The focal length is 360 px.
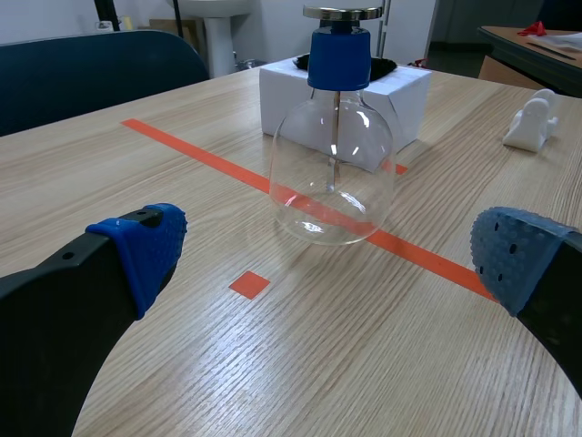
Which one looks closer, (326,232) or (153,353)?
(153,353)

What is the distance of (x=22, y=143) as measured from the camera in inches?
16.27

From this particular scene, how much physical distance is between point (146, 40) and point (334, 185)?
510 mm

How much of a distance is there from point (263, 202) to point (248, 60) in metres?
2.411

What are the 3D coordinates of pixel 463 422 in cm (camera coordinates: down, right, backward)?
(9.8, 8.4, -17.5)

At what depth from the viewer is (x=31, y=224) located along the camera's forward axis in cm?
29.5

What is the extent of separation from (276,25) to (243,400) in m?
2.672

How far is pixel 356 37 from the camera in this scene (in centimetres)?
19.9

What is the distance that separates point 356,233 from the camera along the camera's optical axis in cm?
25.4

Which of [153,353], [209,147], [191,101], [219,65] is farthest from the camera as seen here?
[219,65]

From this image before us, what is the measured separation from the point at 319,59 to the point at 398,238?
148 mm

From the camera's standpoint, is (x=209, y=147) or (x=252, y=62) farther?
(x=252, y=62)

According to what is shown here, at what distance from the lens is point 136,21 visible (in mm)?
2132

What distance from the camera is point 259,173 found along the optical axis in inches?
14.43

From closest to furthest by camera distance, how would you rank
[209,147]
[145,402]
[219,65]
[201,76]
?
[145,402] < [209,147] < [201,76] < [219,65]

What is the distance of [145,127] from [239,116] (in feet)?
0.403

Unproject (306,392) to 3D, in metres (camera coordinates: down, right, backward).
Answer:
(0.088, 0.007, -0.187)

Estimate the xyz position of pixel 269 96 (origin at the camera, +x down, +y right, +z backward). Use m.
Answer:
(-0.144, -0.027, -0.398)

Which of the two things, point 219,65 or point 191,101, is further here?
point 219,65

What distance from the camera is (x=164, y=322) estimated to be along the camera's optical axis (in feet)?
0.722

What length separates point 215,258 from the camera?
0.266m

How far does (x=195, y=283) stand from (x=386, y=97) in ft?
0.752

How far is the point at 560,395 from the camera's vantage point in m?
0.186
